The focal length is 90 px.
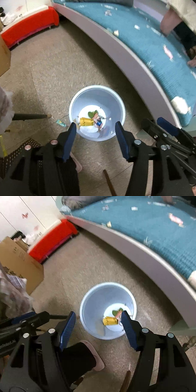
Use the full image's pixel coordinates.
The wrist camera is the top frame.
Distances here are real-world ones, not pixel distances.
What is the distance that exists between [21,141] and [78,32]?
1.299 m

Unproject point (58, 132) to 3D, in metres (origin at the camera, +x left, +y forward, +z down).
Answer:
(0.269, 0.569, 0.236)

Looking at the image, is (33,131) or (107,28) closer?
(107,28)

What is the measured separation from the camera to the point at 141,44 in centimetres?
35.3

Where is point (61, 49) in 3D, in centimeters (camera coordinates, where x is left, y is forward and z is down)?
(36.7, 80.6, -50.9)

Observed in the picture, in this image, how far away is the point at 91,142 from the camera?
0.585 metres

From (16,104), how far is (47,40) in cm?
79.0

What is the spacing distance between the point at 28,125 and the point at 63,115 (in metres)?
0.300

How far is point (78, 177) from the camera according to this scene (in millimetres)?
476

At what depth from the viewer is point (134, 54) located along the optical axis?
35.5cm

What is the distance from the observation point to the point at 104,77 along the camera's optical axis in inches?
30.07

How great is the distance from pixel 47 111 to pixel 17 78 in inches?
20.24

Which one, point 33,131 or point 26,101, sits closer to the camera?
point 33,131

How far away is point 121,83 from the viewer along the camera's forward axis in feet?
2.516

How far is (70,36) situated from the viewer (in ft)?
2.930

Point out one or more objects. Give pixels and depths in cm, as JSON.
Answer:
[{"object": "yellow wrapper", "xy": [86, 121], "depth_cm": 58.0}, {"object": "blue blanket", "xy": [162, 63], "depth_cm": 33.1}, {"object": "white bin", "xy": [97, 90], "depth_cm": 45.2}]

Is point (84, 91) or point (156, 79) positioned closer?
point (156, 79)

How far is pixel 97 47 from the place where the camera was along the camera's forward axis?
2.861 ft
